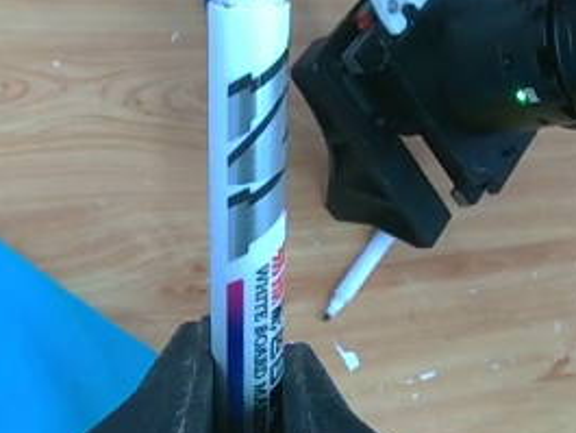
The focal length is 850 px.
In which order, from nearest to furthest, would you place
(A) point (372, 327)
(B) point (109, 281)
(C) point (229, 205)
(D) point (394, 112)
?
(C) point (229, 205) < (D) point (394, 112) < (B) point (109, 281) < (A) point (372, 327)

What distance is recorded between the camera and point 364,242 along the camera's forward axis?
43.9 cm

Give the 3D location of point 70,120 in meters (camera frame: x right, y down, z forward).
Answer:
(-0.108, -0.047, 0.418)

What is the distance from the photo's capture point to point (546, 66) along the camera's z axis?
0.297 metres

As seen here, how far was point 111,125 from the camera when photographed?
424mm

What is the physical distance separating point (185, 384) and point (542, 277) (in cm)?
38.1

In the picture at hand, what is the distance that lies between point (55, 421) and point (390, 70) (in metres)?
0.192

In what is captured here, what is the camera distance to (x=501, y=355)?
0.439 m

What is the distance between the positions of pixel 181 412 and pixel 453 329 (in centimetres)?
34.9

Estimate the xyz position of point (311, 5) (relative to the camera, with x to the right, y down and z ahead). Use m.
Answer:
(0.013, -0.119, 0.486)

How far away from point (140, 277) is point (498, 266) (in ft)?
0.629

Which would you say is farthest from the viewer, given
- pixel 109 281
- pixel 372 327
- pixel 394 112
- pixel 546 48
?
pixel 372 327

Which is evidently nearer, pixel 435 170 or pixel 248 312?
pixel 248 312

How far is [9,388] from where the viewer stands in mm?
337

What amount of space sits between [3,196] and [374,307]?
18.9 cm

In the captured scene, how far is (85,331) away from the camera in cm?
35.8

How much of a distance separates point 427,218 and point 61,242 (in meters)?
0.168

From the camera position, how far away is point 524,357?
0.442 m

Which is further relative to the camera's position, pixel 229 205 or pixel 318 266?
pixel 318 266

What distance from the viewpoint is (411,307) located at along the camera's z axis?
0.434m

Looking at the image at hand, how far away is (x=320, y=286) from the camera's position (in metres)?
0.424

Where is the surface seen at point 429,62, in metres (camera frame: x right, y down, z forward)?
(0.055, -0.060, 0.336)

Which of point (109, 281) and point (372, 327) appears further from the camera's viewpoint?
point (372, 327)
